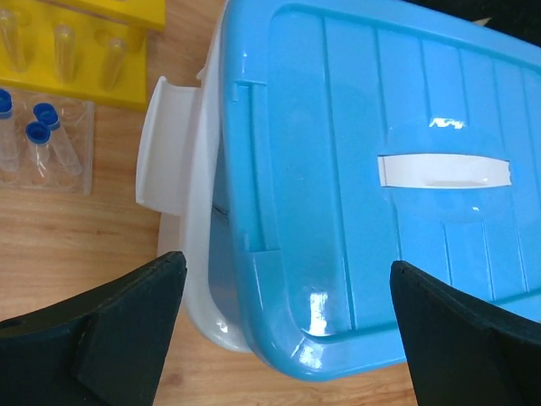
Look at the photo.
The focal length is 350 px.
**Question:** To guard the blue lid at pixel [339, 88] against a sideways collision with the blue cap at pixel [38, 131], on which side of the blue lid should a bumper go, right or left?
**Answer:** Left

**Question:** Assuming the lens faces north, is the blue-capped test tube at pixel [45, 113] east or west of the blue lid?
**Answer:** West

**Question:** If the blue-capped test tube were moved to the opposite side of the gripper, would it then be to the right of the gripper from the camera's view?
**Answer:** Yes

